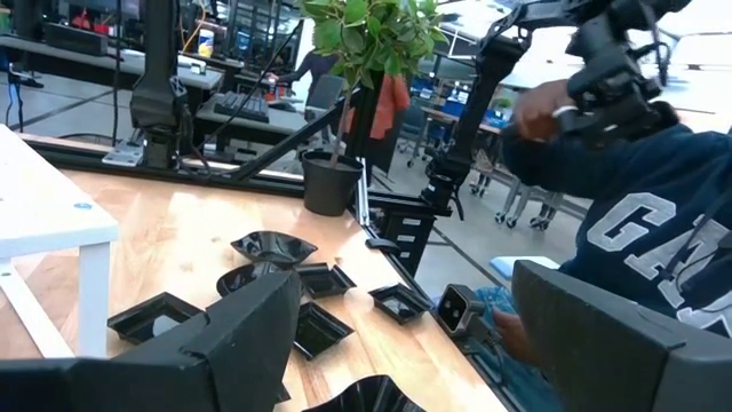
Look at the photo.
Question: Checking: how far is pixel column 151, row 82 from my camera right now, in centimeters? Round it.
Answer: That's 60 cm.

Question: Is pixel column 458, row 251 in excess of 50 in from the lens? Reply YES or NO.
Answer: YES

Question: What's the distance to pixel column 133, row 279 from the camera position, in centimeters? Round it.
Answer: Estimated at 38 cm.

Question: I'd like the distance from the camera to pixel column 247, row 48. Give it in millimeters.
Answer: 3235 mm.

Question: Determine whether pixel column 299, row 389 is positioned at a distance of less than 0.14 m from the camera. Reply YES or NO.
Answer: NO

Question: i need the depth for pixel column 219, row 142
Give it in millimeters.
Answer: Roughly 1047 mm.

